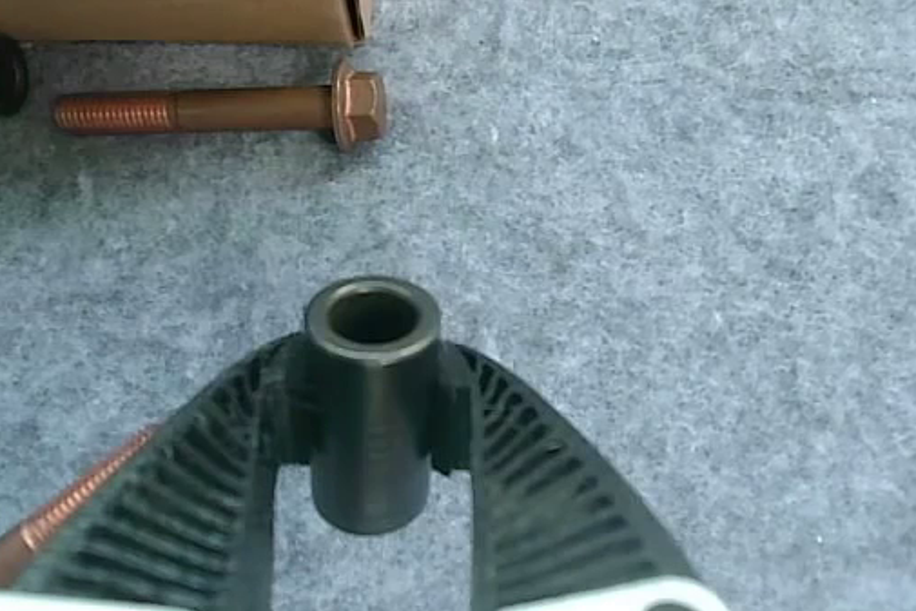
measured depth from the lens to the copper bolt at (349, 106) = 7.0 in
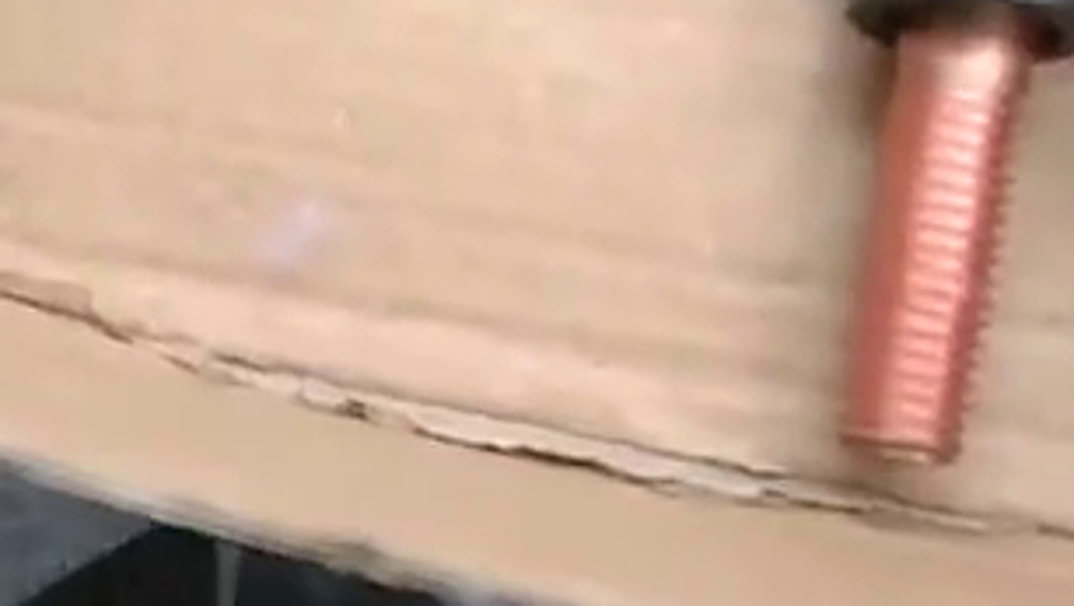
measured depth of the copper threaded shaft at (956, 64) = 4.8 in
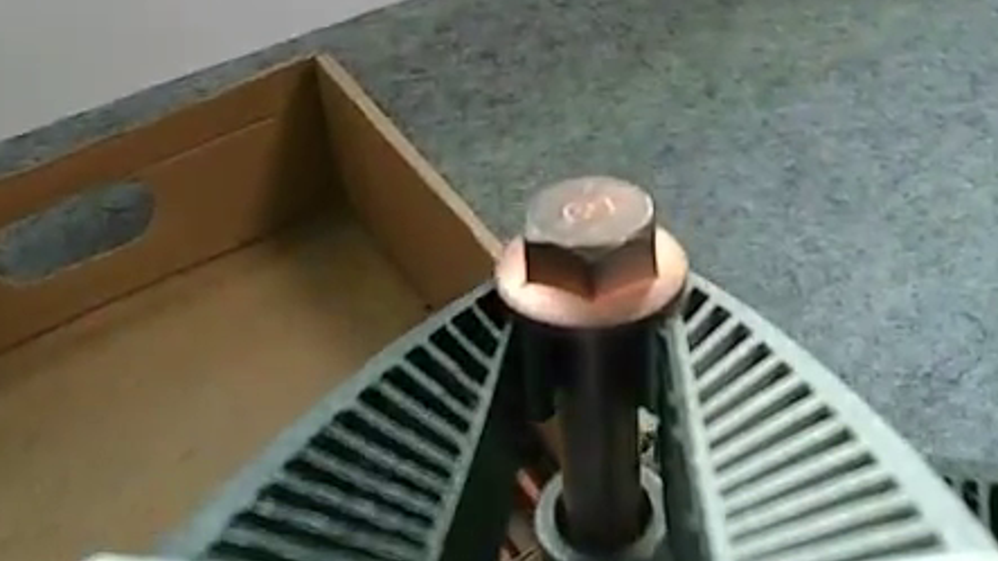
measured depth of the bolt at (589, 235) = 4.5 in
